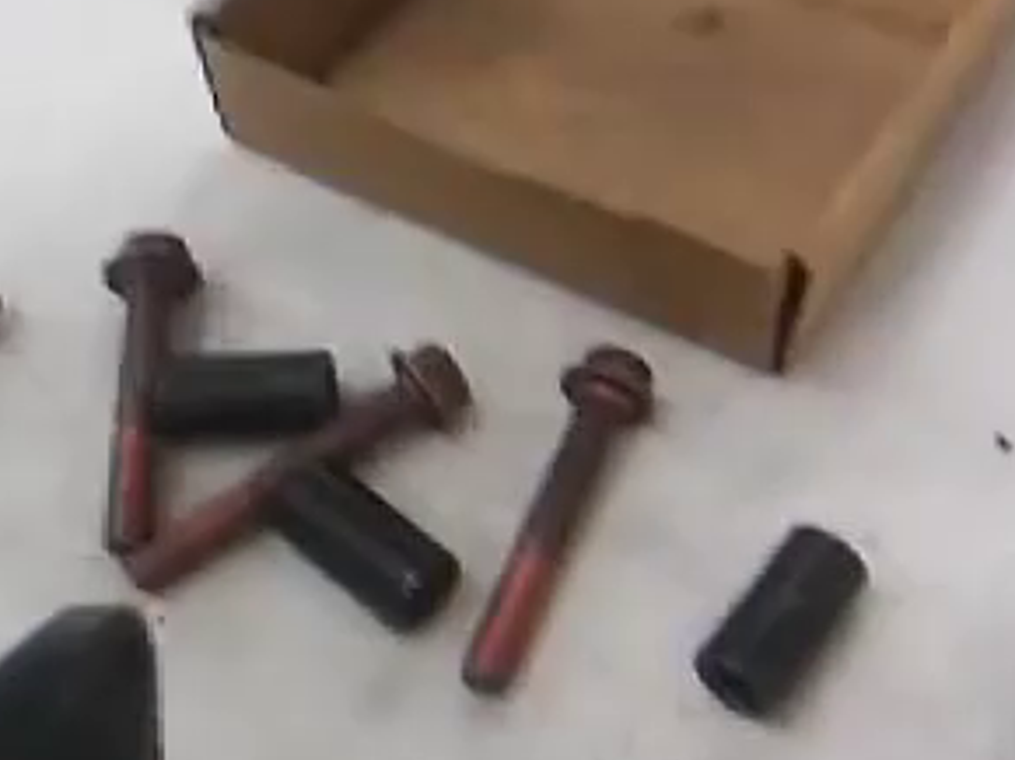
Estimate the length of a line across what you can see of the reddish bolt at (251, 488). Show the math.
Physical size ≈ 7.2 cm
Endpoints: (127, 558), (460, 371)
Size in pixels = sqrt((460 - 127)^2 + (558 - 371)^2) = 382 px
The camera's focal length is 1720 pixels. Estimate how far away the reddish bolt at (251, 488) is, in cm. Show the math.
Depth = focal length * physical size / size in pixels = 1720 * 7.2 / 382 = 32.4 cm
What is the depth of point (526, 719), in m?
0.31
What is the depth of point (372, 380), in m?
0.36
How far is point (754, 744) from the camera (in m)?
0.31
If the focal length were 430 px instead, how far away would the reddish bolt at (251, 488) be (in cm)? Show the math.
Depth = focal length * physical size / size in pixels = 430 * 7.2 / 382 = 8.1 cm
